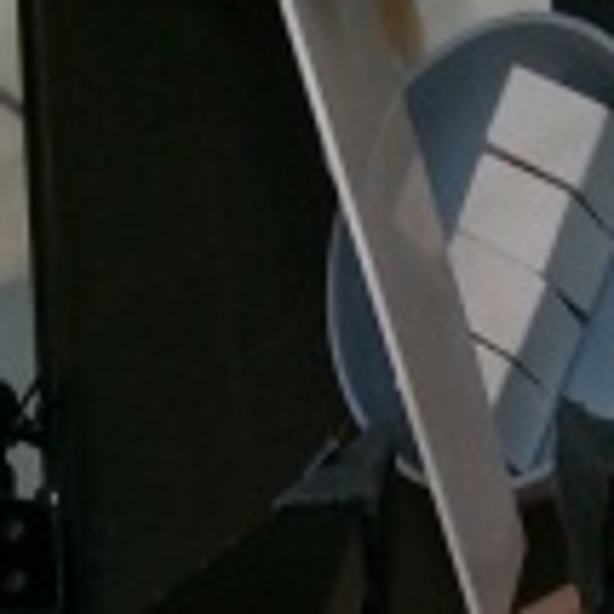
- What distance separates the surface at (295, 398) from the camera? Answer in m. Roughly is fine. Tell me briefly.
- The camera is separated from the surface at (295, 398) by 0.36 metres.
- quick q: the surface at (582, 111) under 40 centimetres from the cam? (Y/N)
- Y
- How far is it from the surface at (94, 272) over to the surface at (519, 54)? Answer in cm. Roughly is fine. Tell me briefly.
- The straight-line distance between the surface at (94, 272) and the surface at (519, 54) is 24 centimetres.
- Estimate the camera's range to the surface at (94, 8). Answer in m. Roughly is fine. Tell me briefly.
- From the viewpoint of this photo, the surface at (94, 8) is 0.52 metres away.
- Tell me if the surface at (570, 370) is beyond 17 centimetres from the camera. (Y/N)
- Y
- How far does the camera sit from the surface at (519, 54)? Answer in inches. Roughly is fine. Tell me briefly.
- The camera sees the surface at (519, 54) at a depth of 11 inches.
